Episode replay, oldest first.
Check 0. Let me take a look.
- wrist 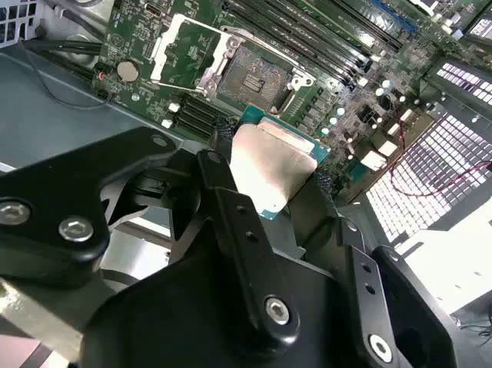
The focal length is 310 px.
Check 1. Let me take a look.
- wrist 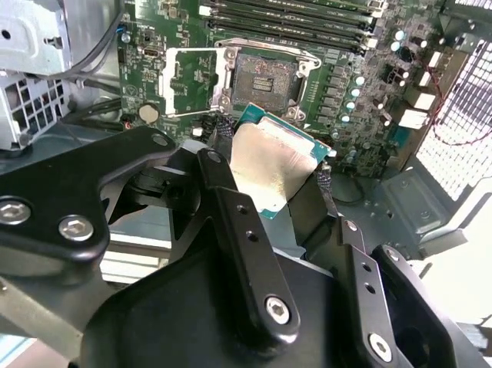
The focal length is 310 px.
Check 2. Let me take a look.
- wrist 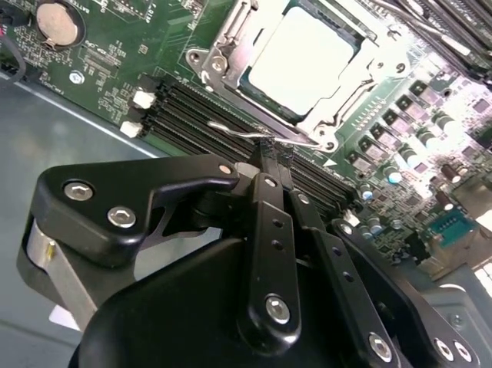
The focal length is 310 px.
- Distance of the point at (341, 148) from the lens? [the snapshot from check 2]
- It's roughly 18.8 cm from the lens.
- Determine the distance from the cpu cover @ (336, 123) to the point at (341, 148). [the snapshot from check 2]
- I get 2.0 cm.
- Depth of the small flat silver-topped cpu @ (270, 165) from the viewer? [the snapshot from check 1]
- Roughly 14.5 cm from the viewpoint.
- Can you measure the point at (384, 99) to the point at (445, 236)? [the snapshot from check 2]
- Estimated: 11.4 cm.
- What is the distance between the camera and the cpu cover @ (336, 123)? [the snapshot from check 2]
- It's 17.4 cm away.
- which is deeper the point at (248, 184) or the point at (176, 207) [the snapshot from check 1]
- The point at (248, 184) sits farther back.
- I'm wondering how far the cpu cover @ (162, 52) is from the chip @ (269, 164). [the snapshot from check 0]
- Close to 16.0 cm.
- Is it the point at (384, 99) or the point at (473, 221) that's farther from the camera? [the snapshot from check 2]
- The point at (473, 221) is farther.
